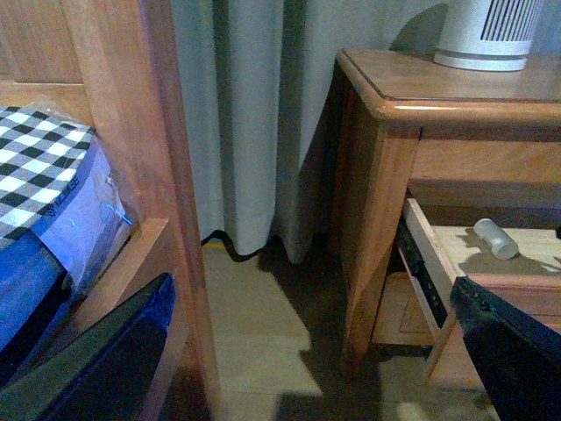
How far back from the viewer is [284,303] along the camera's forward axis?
784 mm

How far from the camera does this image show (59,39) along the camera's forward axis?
0.27 metres

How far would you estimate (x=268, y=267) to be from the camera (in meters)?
0.89

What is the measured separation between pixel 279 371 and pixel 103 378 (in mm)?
632

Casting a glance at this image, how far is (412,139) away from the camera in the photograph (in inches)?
14.98

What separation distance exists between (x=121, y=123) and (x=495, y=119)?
35.8 cm

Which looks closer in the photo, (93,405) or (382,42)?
(93,405)

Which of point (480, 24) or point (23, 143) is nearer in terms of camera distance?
point (23, 143)

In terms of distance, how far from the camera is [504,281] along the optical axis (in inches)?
11.07

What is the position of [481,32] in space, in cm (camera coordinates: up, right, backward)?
(25.7, 28.4, -48.8)

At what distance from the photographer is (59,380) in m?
0.06

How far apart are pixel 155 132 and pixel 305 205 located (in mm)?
545

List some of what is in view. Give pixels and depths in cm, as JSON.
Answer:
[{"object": "checked cloth", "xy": [35, 167], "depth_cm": 23.8}, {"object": "medicine bottle", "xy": [497, 238], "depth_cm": 38.9}]

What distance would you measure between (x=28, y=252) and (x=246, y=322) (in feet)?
1.91

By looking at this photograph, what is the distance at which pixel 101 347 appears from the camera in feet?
0.23

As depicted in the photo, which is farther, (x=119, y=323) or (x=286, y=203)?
(x=286, y=203)

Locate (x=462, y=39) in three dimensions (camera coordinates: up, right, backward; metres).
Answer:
(0.257, 0.267, -0.507)

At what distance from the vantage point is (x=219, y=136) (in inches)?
31.20
